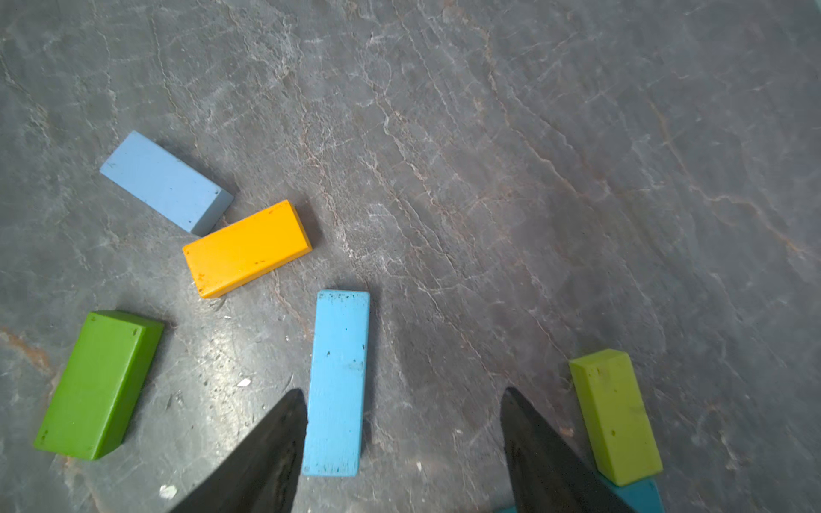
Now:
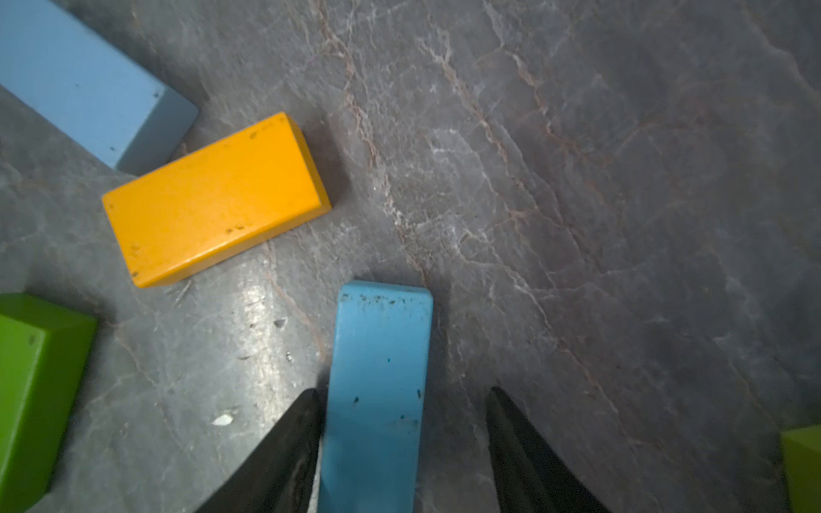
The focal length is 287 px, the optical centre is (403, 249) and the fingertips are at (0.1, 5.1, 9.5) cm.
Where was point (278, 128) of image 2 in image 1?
[284, 208]
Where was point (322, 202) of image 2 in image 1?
[308, 246]
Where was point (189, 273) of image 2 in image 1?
[227, 290]
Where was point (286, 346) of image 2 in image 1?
[285, 332]
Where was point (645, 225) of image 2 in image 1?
[486, 250]
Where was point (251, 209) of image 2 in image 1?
[268, 251]
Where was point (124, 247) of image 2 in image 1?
[195, 275]
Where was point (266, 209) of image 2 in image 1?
[276, 251]
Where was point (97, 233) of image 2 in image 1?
[166, 271]
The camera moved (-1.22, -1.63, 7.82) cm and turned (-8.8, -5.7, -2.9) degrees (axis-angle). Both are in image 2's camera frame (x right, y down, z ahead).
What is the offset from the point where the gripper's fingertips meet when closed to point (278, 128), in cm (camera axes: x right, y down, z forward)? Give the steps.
Match in image 1: (284, 208)
Lens distortion: small
Without the rotation = (284, 208) rotated by (8.8, 5.7, 2.9) degrees = (316, 159)
Disparity in x = 316 − 278 = 38 px
Pixels from centre = 316 − 403 = -87 px
Depth = (focal length × move right − pixels from centre × move ahead) ÷ disparity = (287 × (-1.22) − (-87) × 7.82) ÷ 38 = (-350.14 − (-680.34)) ÷ 38 = 330.2 ÷ 38 = 8.7 cm
Right of the camera ≈ -3.8 cm
Down from the camera ≈ -3.4 cm
Offset = (right, down, depth) − fingertips = (-3.8, -3.4, 8.7) − (0.1, 5.1, 9.5) = (-3.9, -8.5, -0.8) cm
Between the fingers? no
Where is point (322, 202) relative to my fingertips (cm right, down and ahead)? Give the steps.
Match in image 1: (308, 246)
Lens distortion: small, but non-square pixels can throw off triangulation
Depth ≈ 9.0 cm
Right of the camera = (x − centre x) × depth ÷ focal length = (322 − 403) × 9.0 ÷ 287 = -2.5 cm
Down from the camera = (y − centre y) × depth ÷ focal length = (202 − 249) × 9.0 ÷ 287 = -1.5 cm
Offset = (right, down, depth) − fingertips = (-2.5, -1.5, 9.0) − (0.1, 5.1, 9.5) = (-2.6, -6.6, -0.5) cm
Between the fingers? no
